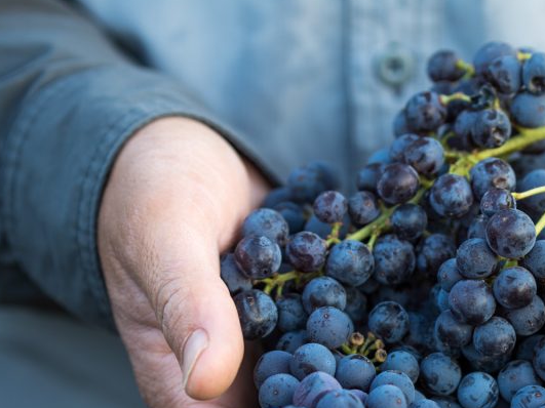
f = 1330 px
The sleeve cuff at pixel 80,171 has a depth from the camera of 47.2 cm.
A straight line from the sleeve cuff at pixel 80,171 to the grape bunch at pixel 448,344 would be 15.1 cm long.
